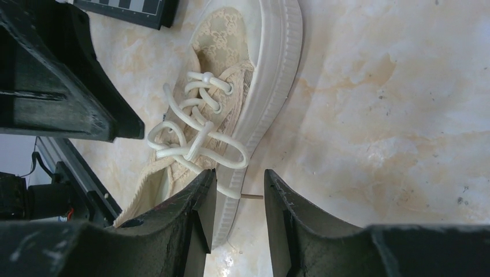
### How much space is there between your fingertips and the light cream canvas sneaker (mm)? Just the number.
61

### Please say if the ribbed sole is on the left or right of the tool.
right

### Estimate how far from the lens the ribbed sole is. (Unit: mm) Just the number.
180

